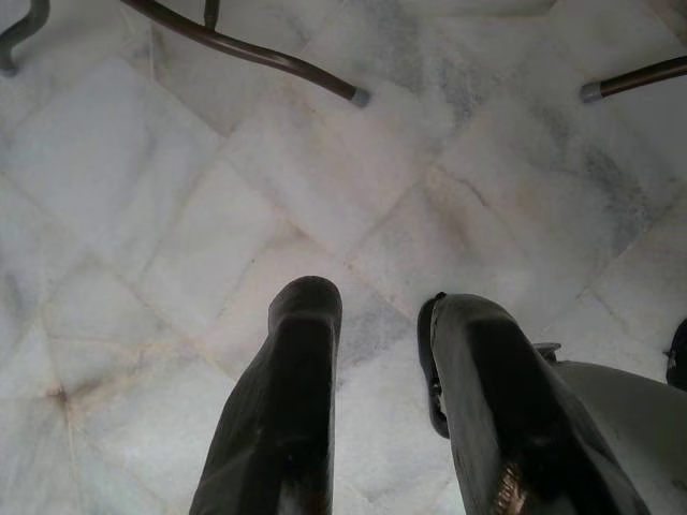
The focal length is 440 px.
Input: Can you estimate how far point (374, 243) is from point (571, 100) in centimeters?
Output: Looks like 35.0 cm.
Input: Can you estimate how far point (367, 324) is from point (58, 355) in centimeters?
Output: Looks like 51.7 cm.
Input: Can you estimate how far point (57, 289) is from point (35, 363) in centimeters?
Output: Looks like 12.8 cm.
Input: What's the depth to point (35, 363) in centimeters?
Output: Close to 72.3 cm.
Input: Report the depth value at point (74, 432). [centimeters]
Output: 70.8 cm.
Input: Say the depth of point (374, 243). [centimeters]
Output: Roughly 65.4 cm.
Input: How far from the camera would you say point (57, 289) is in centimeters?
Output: Close to 72.4 cm.
